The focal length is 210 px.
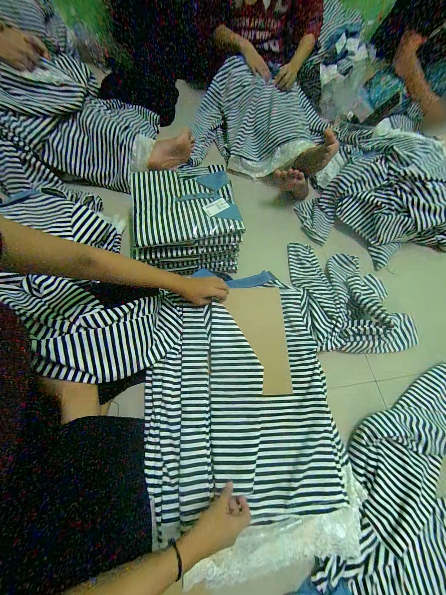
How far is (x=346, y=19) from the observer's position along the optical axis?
943 millimetres

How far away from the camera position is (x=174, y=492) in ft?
1.32

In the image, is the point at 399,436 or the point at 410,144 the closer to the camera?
the point at 399,436

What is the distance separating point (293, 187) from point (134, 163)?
0.56 m

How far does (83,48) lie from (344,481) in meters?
1.80

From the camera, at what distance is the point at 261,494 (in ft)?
1.36

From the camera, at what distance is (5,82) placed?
0.57 meters

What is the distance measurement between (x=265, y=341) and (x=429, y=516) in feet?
1.48

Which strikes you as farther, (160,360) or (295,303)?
(295,303)

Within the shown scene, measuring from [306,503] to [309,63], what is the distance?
1.59 m

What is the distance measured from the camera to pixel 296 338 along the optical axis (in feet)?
1.75

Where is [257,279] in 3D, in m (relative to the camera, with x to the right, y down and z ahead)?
(0.095, -0.049, 0.571)

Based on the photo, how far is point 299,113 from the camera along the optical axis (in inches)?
32.95

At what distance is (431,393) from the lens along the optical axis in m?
0.52

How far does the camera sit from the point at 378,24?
958 mm

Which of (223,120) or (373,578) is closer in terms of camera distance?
(373,578)

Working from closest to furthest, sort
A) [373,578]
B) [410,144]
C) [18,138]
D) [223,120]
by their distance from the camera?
[373,578], [18,138], [410,144], [223,120]

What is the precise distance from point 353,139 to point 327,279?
0.67 metres

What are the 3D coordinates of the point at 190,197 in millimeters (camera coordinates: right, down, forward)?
(-87, -268, 562)

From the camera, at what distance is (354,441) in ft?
1.54

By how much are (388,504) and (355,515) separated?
83 mm

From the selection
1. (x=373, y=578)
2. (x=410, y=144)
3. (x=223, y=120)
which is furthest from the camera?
(x=223, y=120)

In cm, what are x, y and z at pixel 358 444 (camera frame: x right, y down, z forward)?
(30.2, 32.6, 46.5)
